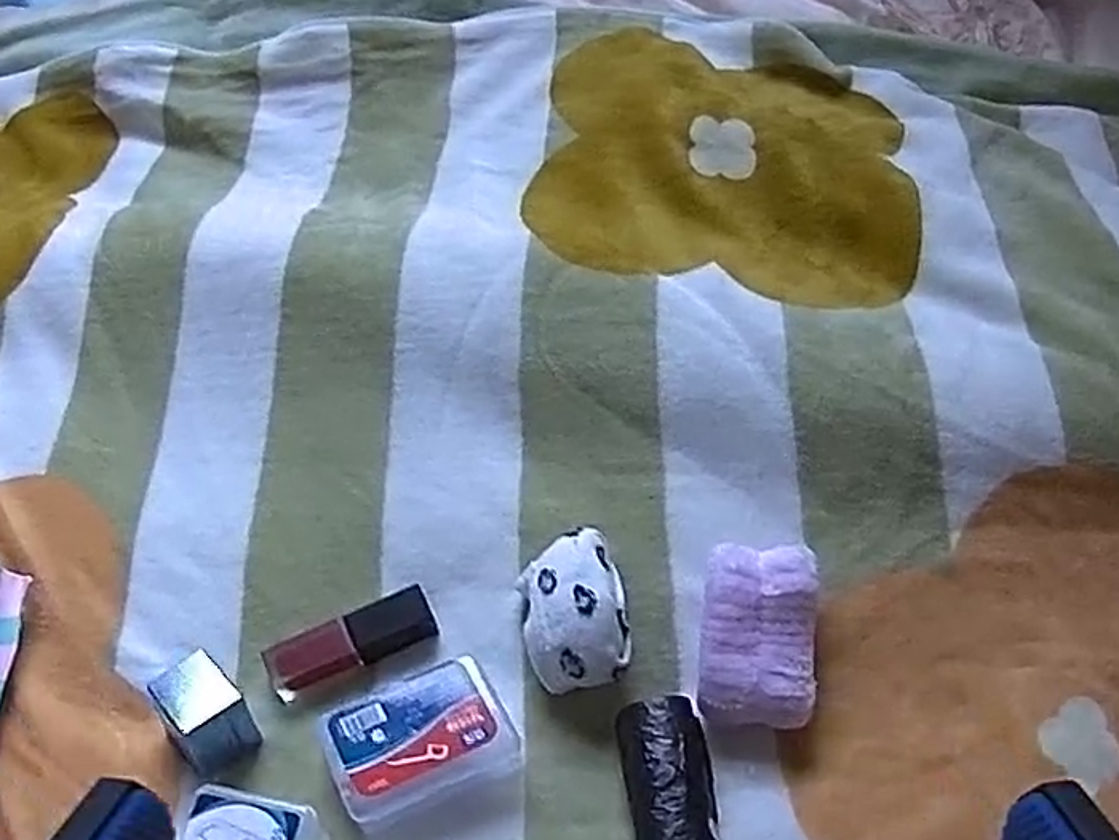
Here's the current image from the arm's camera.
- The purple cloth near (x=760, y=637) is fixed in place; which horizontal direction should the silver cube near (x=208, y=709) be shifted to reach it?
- right
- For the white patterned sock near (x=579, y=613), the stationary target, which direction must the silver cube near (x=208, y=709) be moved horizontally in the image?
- right
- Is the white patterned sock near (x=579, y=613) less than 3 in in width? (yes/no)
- yes
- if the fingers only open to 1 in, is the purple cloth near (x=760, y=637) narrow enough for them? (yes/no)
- no
